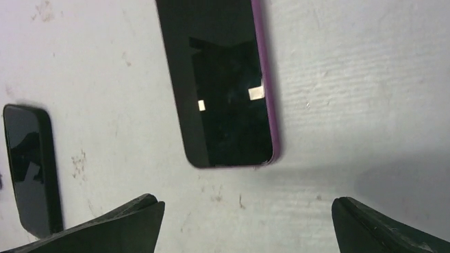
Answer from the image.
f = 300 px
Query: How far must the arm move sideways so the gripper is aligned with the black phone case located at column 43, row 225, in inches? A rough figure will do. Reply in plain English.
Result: Just about 9 inches left.
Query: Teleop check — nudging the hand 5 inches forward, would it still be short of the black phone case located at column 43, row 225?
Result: No
